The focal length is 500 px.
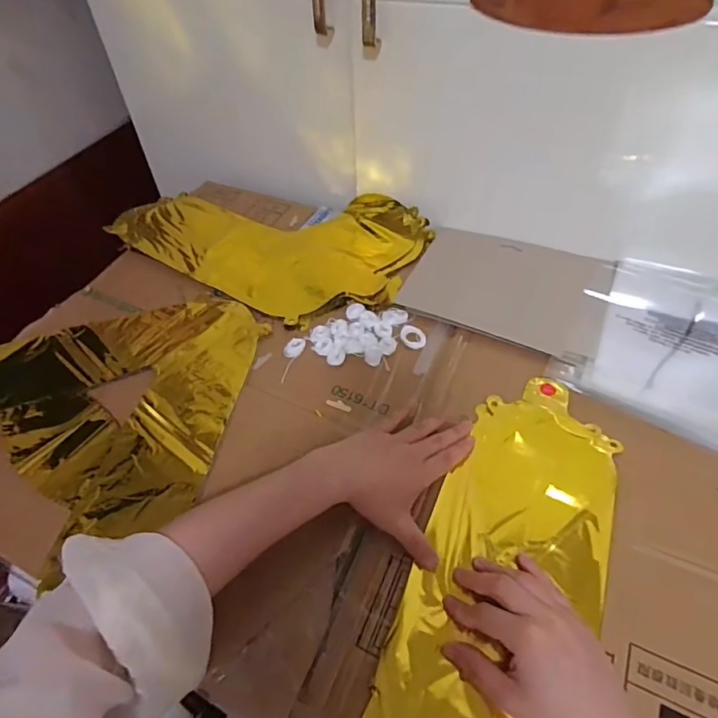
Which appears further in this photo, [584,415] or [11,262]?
[11,262]

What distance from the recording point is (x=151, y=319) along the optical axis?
60.0 cm

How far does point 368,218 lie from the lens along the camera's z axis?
0.716 metres

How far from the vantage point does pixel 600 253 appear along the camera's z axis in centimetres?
68.1

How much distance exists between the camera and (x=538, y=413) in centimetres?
50.8

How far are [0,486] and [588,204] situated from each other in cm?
78.4

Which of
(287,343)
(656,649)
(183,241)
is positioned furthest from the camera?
(183,241)

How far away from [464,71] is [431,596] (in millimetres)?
551

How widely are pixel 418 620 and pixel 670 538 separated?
33.1 centimetres

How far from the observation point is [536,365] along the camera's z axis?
54.7 cm

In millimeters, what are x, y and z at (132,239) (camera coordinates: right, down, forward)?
(-331, -174, 707)

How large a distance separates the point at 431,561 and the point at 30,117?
3.406 ft

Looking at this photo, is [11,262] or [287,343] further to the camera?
[11,262]

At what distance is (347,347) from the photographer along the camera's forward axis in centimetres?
55.7

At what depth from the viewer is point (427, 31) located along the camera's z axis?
0.552 metres

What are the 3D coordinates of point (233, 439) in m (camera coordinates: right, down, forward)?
(-0.126, 0.080, 0.490)

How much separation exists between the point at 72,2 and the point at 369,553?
1049mm

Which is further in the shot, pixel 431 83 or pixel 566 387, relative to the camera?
pixel 431 83

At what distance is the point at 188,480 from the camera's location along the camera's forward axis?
0.464m

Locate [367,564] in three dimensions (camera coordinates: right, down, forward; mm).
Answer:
(6, 171, 422)

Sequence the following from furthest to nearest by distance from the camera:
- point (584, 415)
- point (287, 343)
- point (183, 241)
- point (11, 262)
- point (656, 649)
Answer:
1. point (11, 262)
2. point (183, 241)
3. point (287, 343)
4. point (584, 415)
5. point (656, 649)

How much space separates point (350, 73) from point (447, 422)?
0.422 m

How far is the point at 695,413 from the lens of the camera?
2.422 ft
